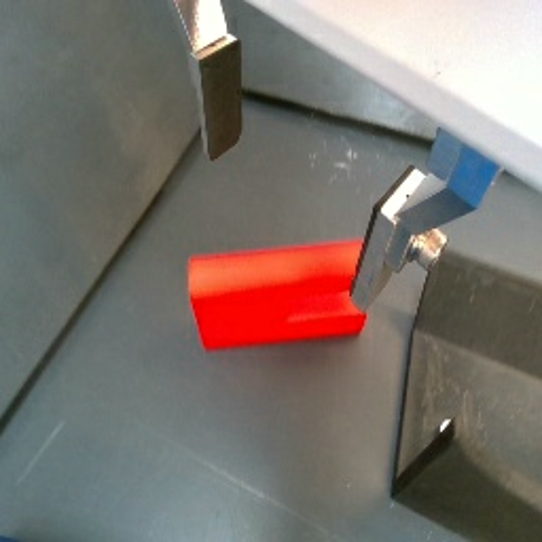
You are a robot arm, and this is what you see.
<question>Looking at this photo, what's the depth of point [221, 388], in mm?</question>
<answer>~199 millimetres.</answer>
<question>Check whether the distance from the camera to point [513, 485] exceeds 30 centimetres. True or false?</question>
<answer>False.</answer>
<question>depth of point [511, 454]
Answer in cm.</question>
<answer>~17.1 centimetres.</answer>
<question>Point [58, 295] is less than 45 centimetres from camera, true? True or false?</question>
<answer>True.</answer>
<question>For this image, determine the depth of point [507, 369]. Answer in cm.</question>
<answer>~19.2 centimetres.</answer>
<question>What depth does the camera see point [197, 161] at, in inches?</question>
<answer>~11.6 inches.</answer>
